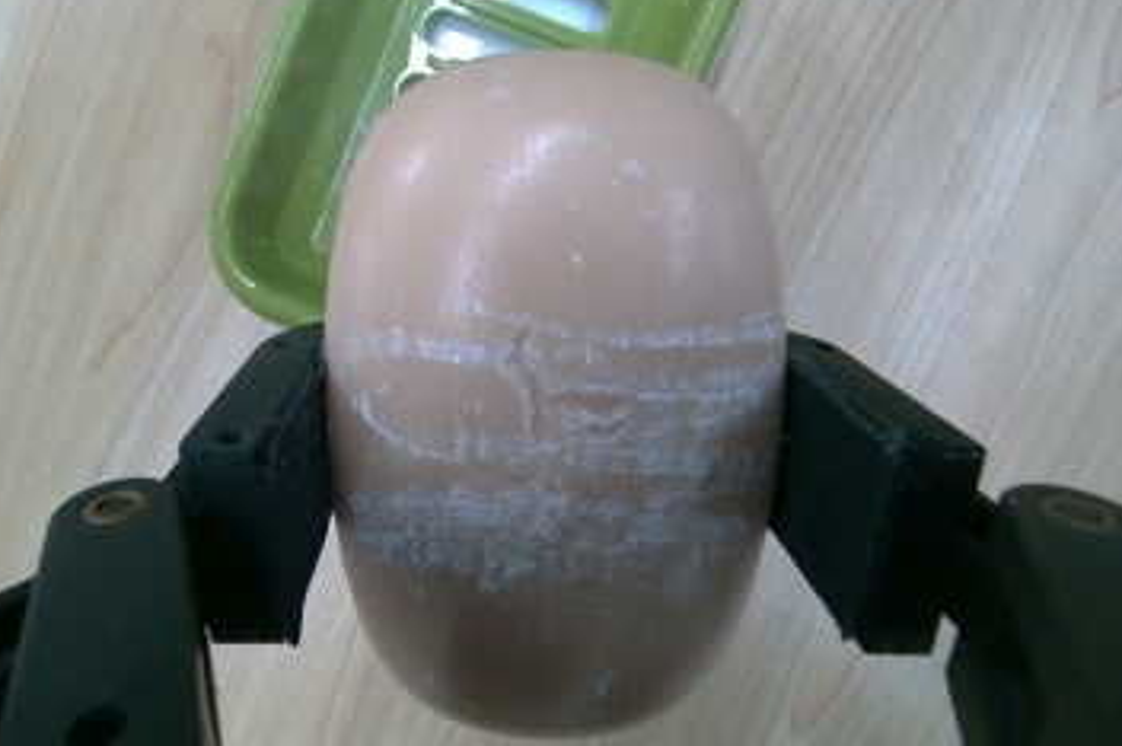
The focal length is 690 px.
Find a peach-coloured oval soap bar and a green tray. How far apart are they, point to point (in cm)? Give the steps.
Peach-coloured oval soap bar: pixel (559, 336), depth ≈ 6.6 cm
Green tray: pixel (371, 36), depth ≈ 17.1 cm
Difference across the image ≈ 8.6 cm
Depth difference = 17.1 − 6.6 = 10.5 cm
Distance = √(difference across the image² + depth difference²) = √(8.6² + 10.5²) = 13.6 cm
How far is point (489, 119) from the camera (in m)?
0.067
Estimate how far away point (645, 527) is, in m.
0.070
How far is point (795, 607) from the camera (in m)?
0.189
